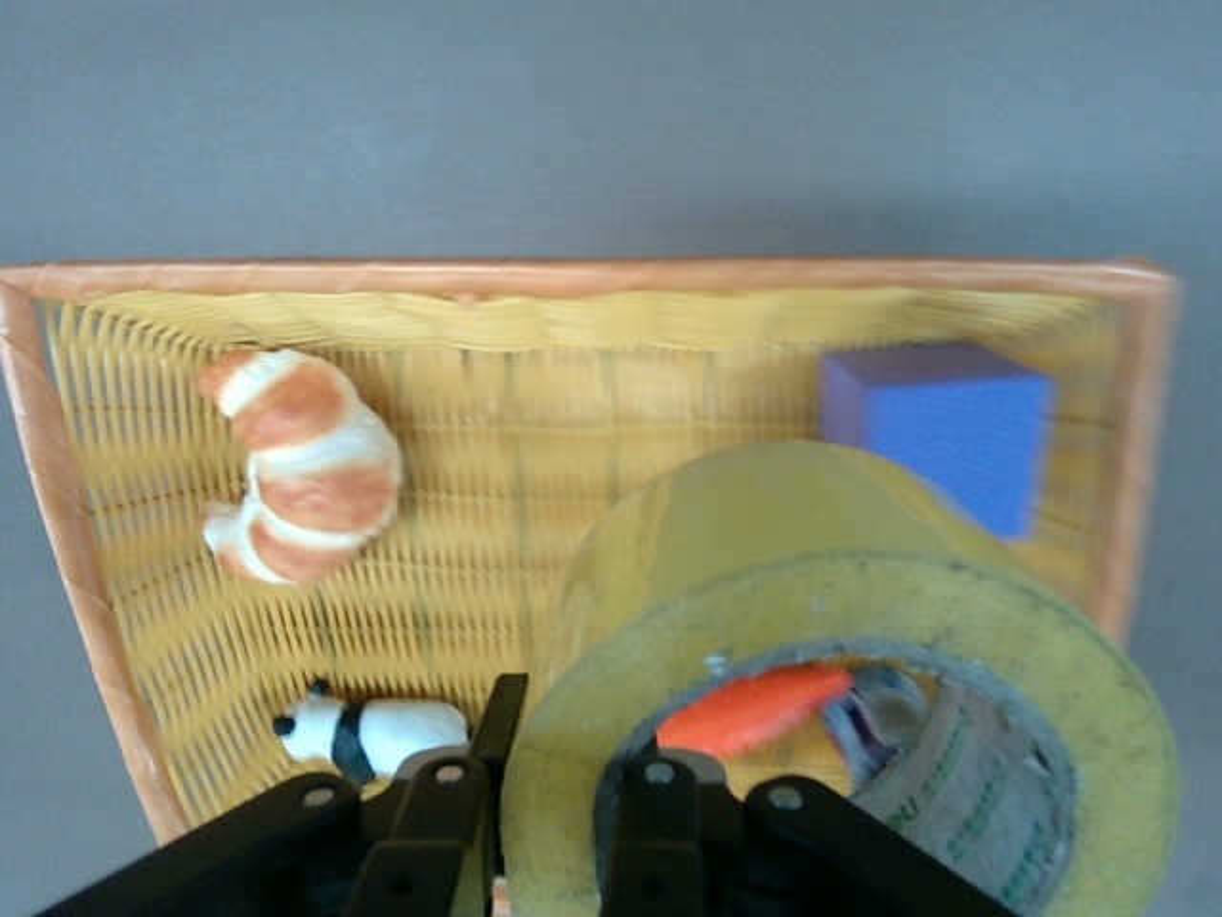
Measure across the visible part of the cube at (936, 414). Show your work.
Real span ≈ 8.7 cm
Opposite edges: (824, 358), (1041, 466)
Span in the image = sqrt((1041 - 824)^2 + (466 - 358)^2) = 242 px
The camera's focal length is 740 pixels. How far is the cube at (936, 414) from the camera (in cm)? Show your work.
Distance from the camera = focal length * real span / span in the image = 740 * 8.7 / 242 = 26.6 cm
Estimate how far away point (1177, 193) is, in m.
0.292
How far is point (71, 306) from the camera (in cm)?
26.1
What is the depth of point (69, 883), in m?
0.415
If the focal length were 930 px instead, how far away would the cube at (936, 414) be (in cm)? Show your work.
Distance from the camera = focal length * real span / span in the image = 930 * 8.7 / 242 = 33.4 cm
